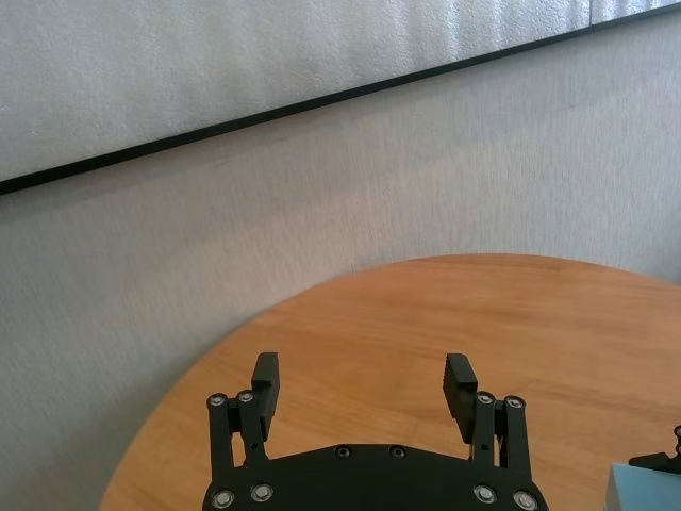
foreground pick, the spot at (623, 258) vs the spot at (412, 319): The spot at (412, 319)
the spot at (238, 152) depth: 50.2 cm
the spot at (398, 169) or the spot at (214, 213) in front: The spot at (214, 213)
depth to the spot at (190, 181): 48.3 cm
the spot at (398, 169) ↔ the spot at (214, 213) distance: 28.0 cm
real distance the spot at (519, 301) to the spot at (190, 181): 40.1 cm
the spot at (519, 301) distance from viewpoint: 47.0 cm
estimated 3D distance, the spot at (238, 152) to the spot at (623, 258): 100.4 cm
